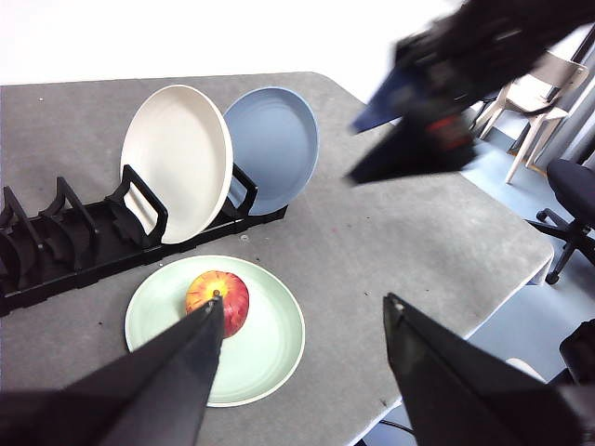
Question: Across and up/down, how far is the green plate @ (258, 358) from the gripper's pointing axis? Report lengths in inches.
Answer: The gripper should go 2.1 in to the left and 9.6 in down.

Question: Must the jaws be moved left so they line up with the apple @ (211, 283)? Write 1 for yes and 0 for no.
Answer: 1

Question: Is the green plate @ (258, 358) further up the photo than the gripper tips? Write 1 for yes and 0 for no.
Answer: 0.

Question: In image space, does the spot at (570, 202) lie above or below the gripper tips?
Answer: In the shot, the spot at (570, 202) is above the gripper tips.

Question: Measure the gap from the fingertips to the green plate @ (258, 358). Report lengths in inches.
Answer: Approximately 14.9 in.

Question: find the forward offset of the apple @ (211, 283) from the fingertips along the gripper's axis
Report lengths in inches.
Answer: Around 11.8 in to go.

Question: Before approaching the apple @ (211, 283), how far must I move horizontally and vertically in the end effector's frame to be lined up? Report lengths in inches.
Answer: To center the apple @ (211, 283) on the tool axis, the gripper moves 4.0 in to the left and 6.1 in down.

